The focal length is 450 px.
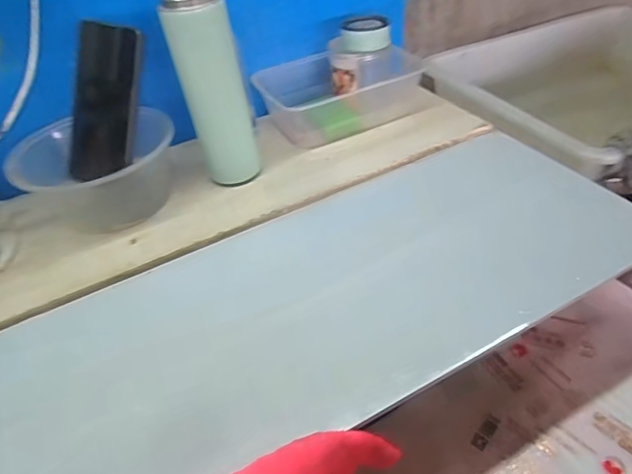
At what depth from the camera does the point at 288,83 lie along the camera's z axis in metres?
0.64

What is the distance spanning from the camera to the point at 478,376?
458 mm

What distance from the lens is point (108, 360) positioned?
0.46 metres

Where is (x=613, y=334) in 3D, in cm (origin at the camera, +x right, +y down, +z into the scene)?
(31.9, 10.4, 47.8)

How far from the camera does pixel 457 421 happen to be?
1.414ft

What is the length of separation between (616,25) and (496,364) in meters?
0.69

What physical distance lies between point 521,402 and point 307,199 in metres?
0.30

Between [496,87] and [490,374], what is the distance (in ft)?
2.20

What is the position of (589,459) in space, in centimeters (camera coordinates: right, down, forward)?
(24.2, 19.7, 39.4)

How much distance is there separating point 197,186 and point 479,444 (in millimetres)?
411

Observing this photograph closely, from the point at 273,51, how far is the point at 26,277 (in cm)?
39.8

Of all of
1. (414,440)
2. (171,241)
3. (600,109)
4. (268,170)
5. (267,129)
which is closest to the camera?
(414,440)

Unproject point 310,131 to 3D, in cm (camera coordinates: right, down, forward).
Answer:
(-0.7, -13.9, 60.2)

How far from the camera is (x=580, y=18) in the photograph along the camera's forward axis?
812mm

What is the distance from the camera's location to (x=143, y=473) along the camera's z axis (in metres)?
0.45

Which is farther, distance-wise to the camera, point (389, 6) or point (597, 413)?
point (389, 6)

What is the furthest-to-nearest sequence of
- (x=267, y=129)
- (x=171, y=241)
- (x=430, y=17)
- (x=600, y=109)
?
(x=600, y=109) → (x=430, y=17) → (x=267, y=129) → (x=171, y=241)

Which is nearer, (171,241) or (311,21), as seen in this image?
(171,241)

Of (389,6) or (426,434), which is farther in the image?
(389,6)

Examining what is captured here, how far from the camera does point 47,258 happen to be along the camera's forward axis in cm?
47.6

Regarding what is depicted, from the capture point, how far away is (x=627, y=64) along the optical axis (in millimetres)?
804

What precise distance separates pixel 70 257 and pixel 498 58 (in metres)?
0.84

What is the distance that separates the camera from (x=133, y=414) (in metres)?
0.47
